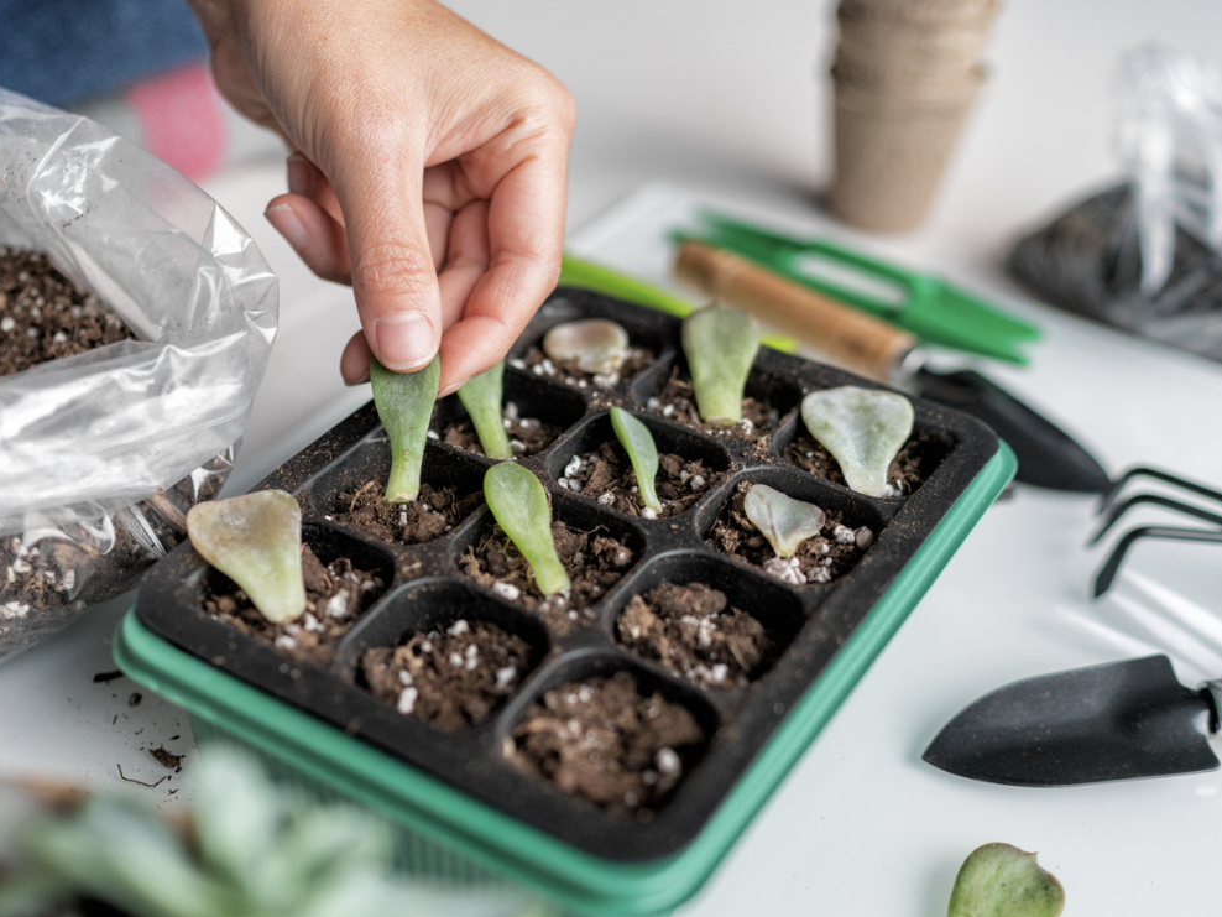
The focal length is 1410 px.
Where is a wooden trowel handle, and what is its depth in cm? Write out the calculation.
Position in the image: (797, 309)
Edge pixels: (680, 255), (899, 361)
Span in the image = sqrt((899 - 680)^2 + (361 - 255)^2) = 243 px
Actual span: about 8.5 cm
Distance from the camera = focal length * actual span / span in the image = 1410 * 8.5 / 243 = 49.3 cm
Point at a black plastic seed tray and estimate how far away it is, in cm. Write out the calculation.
Position in the image: (595, 637)
Edge pixels: (163, 637), (1001, 484)
Span in the image = sqrt((1001 - 163)^2 + (637 - 484)^2) = 852 px
Actual span: about 19.5 cm
Distance from the camera = focal length * actual span / span in the image = 1410 * 19.5 / 852 = 32.3 cm
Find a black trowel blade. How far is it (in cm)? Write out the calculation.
Position in the image: (1081, 730)
Edge pixels: (924, 753), (1207, 714)
Span in the image = sqrt((1207 - 924)^2 + (753 - 714)^2) = 286 px
Actual span: about 7.1 cm
Distance from the camera = focal length * actual span / span in the image = 1410 * 7.1 / 286 = 35.0 cm
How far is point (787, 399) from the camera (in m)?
0.391
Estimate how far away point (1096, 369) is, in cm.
50.5
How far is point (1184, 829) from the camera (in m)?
0.340
